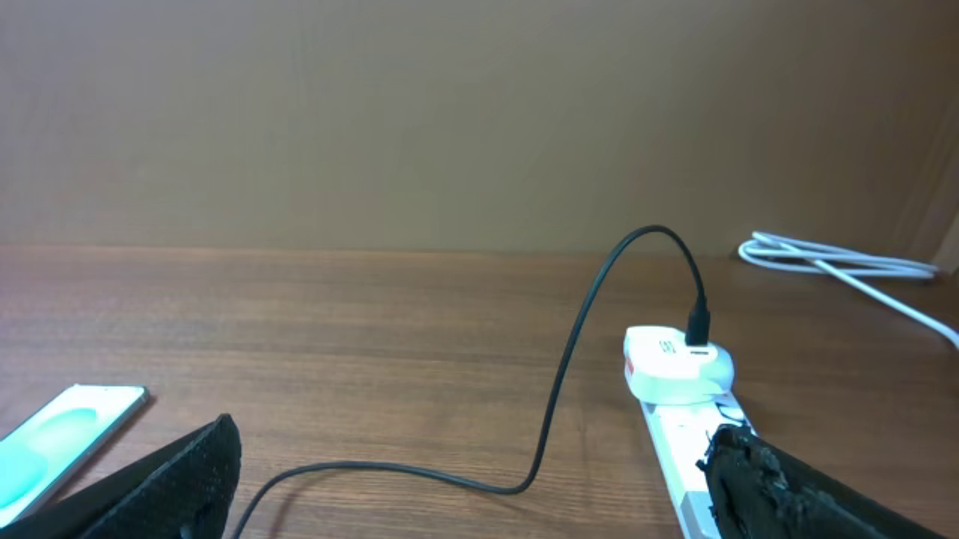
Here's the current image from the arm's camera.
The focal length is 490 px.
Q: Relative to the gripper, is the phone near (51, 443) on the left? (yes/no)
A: yes
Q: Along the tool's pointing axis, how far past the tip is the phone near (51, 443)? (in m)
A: 0.175
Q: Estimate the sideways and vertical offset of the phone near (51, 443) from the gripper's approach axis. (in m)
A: left 0.290; down 0.175
